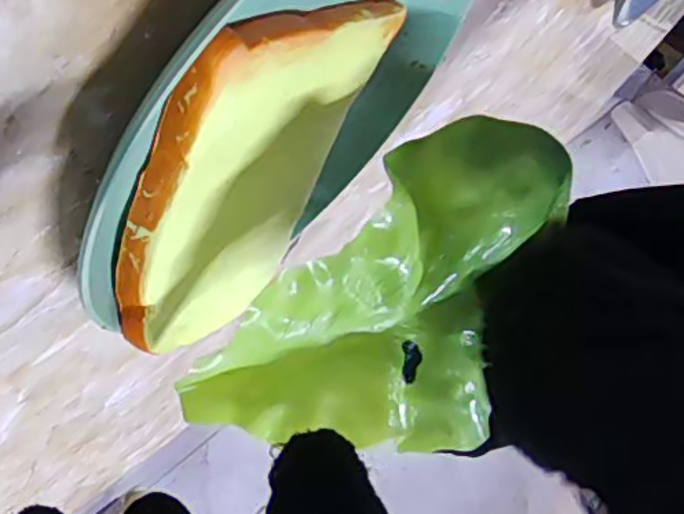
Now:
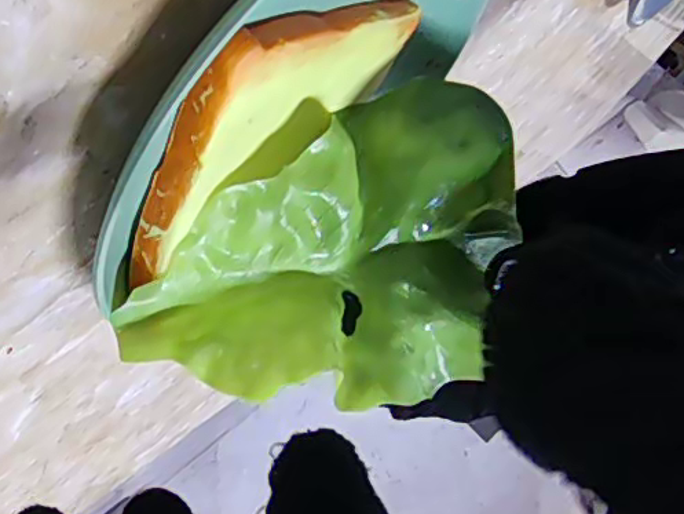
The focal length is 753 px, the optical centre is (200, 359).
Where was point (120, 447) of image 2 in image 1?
[109, 448]
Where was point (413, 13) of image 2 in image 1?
[398, 12]
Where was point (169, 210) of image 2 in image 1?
[157, 211]
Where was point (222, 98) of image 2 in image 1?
[206, 97]
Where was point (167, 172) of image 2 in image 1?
[153, 173]
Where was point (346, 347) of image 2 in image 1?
moved
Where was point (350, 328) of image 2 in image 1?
moved
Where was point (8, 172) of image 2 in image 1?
out of view
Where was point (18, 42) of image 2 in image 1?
out of view
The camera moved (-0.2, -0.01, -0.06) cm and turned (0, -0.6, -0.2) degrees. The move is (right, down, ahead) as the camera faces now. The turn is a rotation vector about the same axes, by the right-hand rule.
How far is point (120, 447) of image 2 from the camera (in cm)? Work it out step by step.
Match in image 1: (109, 448)
Lens distortion: small
With the camera's turn undone = (109, 448) rotated by (0, 0.6, 0.2) degrees = (117, 448)
Disparity in x = 117 - 120 = -3 px, too small to triangulate
Depth by eye ≈ 50.0 cm
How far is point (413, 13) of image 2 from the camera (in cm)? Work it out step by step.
Match in image 1: (398, 12)
Lens distortion: small
With the camera's turn undone = (398, 12) rotated by (0, 0.6, 0.2) degrees = (408, 12)
Disparity in x = 408 - 413 = -5 px, too small to triangulate
Depth by eye ≈ 25.2 cm
